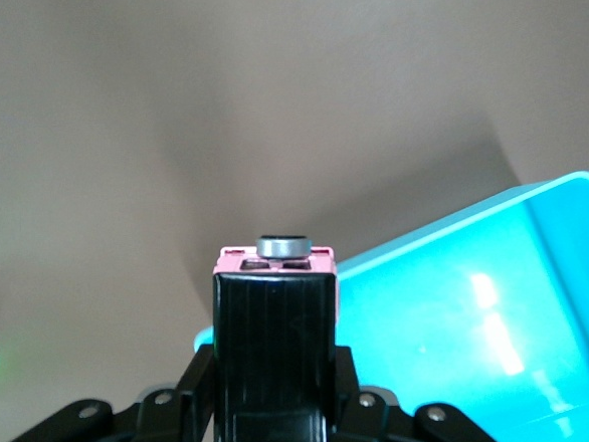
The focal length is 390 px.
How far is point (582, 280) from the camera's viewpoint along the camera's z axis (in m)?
0.327

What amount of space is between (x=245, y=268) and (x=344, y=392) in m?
0.051

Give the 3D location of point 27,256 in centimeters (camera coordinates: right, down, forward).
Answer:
(-30.3, 4.1, 44.5)

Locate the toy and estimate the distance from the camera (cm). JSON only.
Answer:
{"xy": [276, 274], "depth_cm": 13.1}

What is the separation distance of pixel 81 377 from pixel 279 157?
343 millimetres

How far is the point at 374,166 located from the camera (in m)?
0.376

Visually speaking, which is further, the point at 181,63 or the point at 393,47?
the point at 181,63

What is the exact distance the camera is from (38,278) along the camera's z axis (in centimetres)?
44.5

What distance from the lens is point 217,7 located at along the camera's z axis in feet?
1.255

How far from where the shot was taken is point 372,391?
11.8 centimetres

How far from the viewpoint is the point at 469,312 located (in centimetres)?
37.7

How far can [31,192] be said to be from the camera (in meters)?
0.435

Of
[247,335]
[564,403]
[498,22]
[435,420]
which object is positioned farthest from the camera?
[564,403]

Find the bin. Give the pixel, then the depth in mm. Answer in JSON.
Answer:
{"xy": [542, 283], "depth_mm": 363}

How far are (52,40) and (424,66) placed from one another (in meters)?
0.381

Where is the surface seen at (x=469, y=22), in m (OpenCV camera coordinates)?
(0.160, -0.181, 0.350)

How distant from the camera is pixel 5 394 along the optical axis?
1.539ft

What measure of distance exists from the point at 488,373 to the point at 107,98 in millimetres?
481
